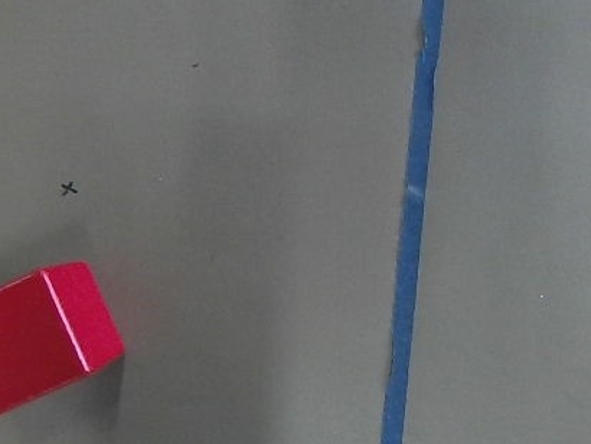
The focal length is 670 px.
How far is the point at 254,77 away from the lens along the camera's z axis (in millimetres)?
318

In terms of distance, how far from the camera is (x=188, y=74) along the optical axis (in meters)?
0.319

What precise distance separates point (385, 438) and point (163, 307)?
4.86 inches

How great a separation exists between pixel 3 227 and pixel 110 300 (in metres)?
0.063

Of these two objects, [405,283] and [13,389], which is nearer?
[13,389]

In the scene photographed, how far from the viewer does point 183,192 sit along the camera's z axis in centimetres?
32.0

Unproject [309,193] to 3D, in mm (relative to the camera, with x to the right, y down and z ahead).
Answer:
(7, -13, 317)

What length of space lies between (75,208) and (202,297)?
0.247 ft

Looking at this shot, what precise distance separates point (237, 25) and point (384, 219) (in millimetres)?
116

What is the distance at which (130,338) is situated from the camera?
0.323 metres

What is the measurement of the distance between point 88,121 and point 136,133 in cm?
2.4

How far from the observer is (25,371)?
0.275 meters

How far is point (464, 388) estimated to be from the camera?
0.315 metres

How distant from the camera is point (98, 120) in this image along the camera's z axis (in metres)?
0.322

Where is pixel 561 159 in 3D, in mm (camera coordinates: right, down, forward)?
(124, -29, 311)

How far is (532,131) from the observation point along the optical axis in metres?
0.312

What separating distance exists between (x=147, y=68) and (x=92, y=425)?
175mm

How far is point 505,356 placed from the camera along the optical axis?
31.4 centimetres

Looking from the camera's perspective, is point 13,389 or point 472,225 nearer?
point 13,389

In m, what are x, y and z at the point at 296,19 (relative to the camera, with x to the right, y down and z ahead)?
(0.000, -0.096, 0.316)

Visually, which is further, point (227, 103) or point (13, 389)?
point (227, 103)
